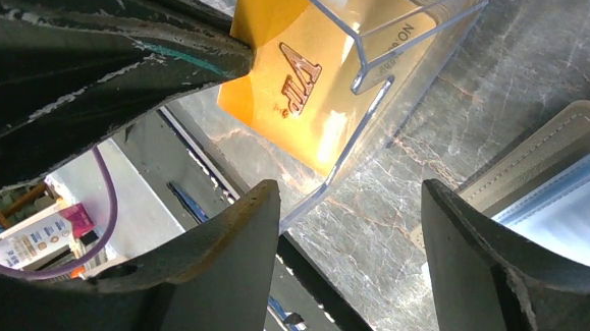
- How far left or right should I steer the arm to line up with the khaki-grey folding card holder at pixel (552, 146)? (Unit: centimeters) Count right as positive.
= 6.1
